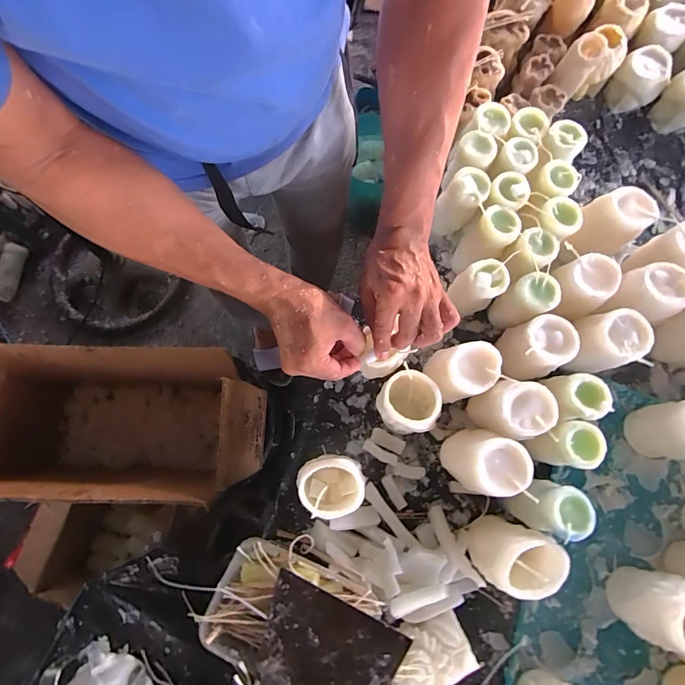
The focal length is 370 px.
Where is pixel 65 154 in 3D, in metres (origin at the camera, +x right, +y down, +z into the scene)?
(-0.229, -0.155, 0.304)

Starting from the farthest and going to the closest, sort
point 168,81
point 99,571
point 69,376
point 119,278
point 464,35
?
point 119,278
point 99,571
point 69,376
point 464,35
point 168,81

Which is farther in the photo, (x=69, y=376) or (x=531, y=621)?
(x=69, y=376)

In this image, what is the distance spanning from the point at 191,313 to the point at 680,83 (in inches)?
49.69

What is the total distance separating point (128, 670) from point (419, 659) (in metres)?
0.305

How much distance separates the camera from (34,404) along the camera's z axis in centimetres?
71.4

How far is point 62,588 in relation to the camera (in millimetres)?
879

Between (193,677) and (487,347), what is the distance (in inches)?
19.13

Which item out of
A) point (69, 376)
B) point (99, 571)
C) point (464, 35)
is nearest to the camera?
point (464, 35)

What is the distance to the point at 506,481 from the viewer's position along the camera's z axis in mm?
394

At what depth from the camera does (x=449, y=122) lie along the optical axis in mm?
350

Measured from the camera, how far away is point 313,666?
0.366 metres

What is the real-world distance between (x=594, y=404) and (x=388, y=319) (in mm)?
265

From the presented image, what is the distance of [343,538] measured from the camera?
45.7cm

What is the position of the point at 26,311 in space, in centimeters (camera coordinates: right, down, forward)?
(-105.5, -10.2, 122.9)

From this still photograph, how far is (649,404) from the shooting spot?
0.497 m

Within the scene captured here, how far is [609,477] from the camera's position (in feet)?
1.617

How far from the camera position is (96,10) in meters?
0.186

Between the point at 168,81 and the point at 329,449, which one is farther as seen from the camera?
the point at 329,449

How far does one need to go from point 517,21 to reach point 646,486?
69.8 centimetres

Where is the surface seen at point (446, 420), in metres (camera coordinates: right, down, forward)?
(0.146, 0.110, 0.515)

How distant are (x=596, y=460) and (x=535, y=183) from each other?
34.6cm
